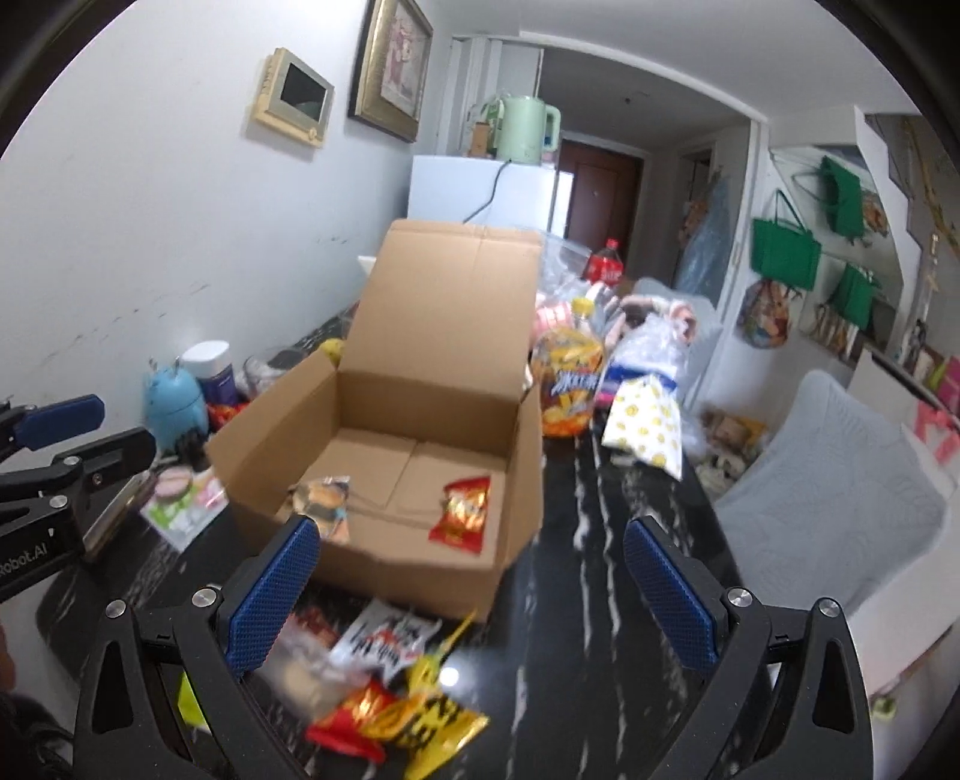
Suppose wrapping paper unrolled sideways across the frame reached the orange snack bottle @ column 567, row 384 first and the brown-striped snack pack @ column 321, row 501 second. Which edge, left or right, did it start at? right
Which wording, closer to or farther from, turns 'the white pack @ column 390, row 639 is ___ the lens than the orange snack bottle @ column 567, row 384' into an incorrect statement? farther from
